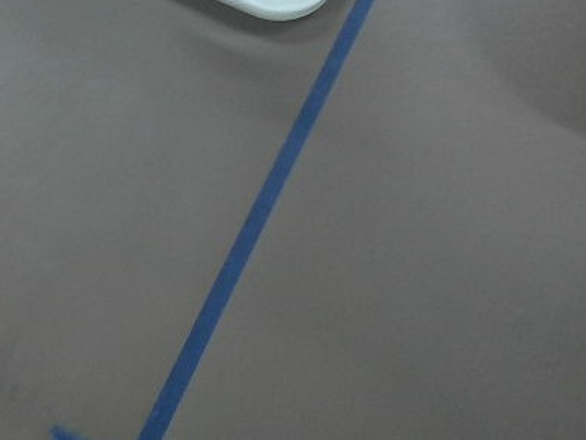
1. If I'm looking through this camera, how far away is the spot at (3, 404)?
roughly 30.6 centimetres
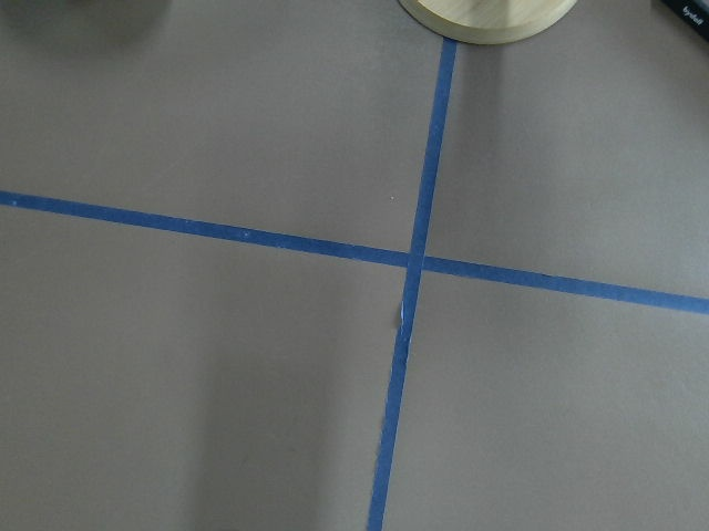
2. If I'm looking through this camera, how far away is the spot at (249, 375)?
roughly 35.0 centimetres
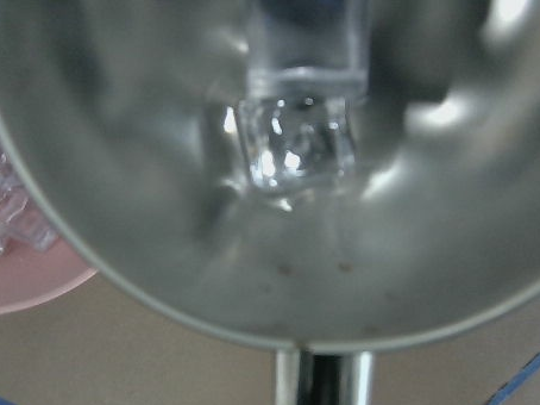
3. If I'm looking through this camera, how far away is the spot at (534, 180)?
roughly 11.1 centimetres
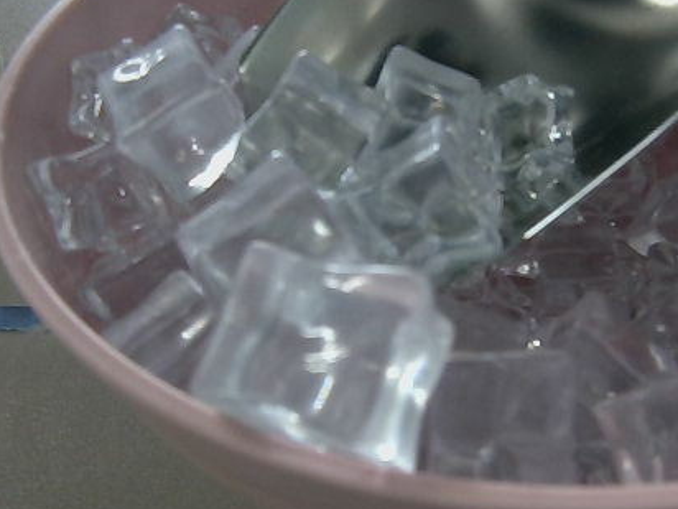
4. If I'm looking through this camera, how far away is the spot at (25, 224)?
roughly 14.8 centimetres
